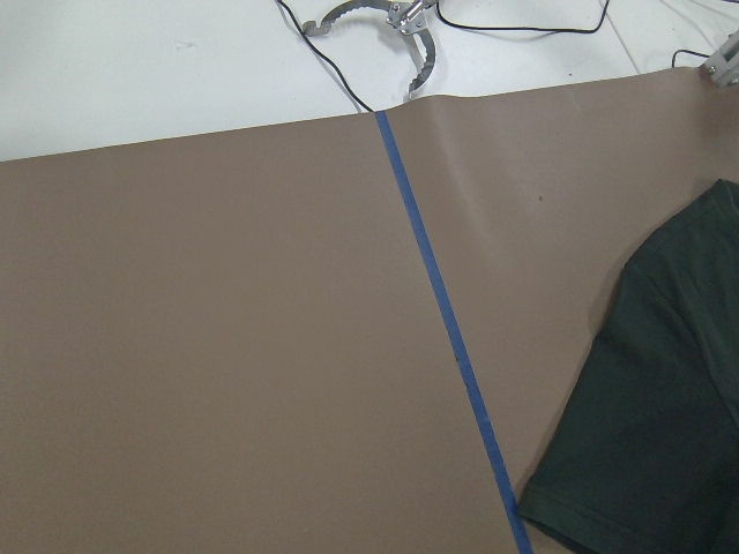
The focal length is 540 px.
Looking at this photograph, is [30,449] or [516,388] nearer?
[30,449]

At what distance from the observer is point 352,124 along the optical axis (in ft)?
1.57

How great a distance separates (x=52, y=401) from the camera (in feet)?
1.19

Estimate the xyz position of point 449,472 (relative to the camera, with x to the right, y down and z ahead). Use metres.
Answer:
(0.057, 0.138, 0.386)

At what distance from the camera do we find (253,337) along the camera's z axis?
39.9cm

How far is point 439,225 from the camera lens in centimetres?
45.7

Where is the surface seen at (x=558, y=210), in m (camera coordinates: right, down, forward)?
(0.169, -0.062, 0.481)

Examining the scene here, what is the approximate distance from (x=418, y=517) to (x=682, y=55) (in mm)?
708

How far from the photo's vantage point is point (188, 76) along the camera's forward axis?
1.944 feet

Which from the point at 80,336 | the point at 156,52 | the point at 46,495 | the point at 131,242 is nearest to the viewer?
the point at 46,495

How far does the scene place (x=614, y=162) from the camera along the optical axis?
511mm

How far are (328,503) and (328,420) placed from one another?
0.06 m

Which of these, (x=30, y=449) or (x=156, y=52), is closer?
(x=30, y=449)

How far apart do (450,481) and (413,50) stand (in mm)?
506

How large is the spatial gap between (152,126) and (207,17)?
0.16 metres

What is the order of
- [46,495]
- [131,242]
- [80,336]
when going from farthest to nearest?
[131,242]
[80,336]
[46,495]

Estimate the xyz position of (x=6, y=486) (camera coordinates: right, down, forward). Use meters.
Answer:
(-0.233, 0.132, 0.341)

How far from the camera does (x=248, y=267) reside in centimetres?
41.8

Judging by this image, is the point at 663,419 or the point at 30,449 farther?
the point at 663,419

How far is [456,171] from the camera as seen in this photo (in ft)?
1.57

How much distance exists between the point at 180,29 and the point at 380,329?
17.36 inches

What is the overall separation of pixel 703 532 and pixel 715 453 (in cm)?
6.1

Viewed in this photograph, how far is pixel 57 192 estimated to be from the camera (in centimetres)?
41.7
